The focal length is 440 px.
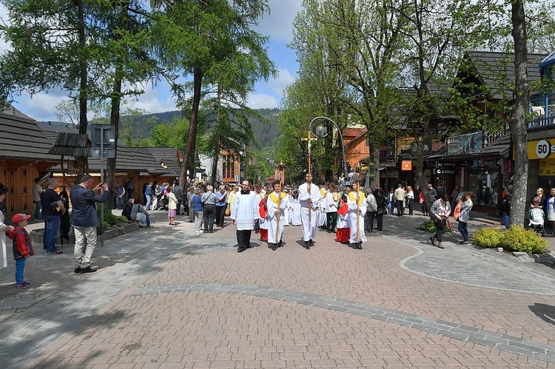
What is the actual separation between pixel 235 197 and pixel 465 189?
18.8 meters

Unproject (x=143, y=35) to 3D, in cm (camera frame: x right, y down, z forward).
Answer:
(-420, -470, 1395)

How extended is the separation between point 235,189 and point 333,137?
981 inches

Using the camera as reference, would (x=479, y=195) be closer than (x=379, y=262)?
No

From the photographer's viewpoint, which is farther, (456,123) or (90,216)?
(456,123)

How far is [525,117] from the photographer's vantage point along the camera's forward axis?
12.6 meters

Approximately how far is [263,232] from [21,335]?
915 centimetres

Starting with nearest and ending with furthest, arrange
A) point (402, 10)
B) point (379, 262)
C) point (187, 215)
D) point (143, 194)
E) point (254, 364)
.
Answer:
point (254, 364), point (379, 262), point (402, 10), point (187, 215), point (143, 194)

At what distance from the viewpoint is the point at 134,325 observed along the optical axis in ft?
18.3

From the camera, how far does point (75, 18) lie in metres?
13.5

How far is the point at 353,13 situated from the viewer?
20.7m

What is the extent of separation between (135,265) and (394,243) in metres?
7.66

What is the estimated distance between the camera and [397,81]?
56.0 feet

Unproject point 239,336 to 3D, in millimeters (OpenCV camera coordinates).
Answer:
(-439, 1758, 5121)

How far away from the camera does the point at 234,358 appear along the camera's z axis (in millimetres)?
4508

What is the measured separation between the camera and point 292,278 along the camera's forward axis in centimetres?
817

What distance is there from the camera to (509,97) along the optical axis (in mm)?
13547

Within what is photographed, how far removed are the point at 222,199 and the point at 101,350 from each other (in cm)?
1258

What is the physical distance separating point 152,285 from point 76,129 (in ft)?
143

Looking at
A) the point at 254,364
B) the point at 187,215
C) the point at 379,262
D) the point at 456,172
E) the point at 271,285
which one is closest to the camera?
the point at 254,364

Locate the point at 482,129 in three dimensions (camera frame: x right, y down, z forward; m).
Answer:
(6.52, -1.77, 14.16)

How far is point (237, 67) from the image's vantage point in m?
17.2

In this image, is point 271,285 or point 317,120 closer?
point 271,285
